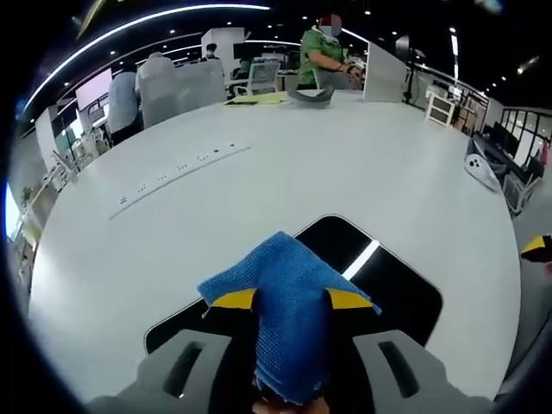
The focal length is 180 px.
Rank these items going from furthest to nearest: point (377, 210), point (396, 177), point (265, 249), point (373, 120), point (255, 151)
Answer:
point (373, 120)
point (255, 151)
point (396, 177)
point (377, 210)
point (265, 249)

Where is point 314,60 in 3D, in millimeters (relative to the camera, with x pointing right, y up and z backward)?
(209, 1128, -1018)

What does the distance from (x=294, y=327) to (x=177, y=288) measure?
0.357ft

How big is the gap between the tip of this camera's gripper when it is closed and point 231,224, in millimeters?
92

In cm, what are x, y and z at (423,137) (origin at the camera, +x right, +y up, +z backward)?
(46.5, 24.7, -45.0)

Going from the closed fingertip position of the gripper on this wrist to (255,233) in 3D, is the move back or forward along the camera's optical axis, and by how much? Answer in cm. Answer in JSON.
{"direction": "forward", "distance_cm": 5.6}

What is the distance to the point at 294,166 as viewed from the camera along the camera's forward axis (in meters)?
0.27

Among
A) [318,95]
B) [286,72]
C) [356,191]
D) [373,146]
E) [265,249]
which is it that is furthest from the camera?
[286,72]

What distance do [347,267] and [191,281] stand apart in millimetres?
138

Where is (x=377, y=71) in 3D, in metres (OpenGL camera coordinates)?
(0.510, 0.784, -0.703)

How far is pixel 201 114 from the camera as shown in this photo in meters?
0.58

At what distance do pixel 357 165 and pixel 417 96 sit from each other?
1973 mm

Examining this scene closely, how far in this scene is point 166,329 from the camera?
0.10 metres

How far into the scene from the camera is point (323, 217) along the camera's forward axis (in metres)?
0.19

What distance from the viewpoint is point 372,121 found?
1.619 feet

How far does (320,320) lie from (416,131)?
689mm

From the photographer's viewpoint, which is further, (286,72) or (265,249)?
(286,72)

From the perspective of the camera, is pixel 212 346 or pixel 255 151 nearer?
pixel 212 346

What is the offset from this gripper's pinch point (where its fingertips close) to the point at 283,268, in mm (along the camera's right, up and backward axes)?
(0, 9, -2)

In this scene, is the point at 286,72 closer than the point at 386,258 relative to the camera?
No

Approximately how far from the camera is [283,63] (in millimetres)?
4029

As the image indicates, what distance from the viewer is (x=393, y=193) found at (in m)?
0.23

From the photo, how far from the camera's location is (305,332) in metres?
0.10

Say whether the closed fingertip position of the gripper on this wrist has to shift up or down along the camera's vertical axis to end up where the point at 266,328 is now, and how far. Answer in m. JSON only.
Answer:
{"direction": "down", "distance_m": 0.025}

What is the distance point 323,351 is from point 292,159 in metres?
0.26

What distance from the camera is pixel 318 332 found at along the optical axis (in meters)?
0.09

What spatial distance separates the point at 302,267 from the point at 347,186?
0.484ft
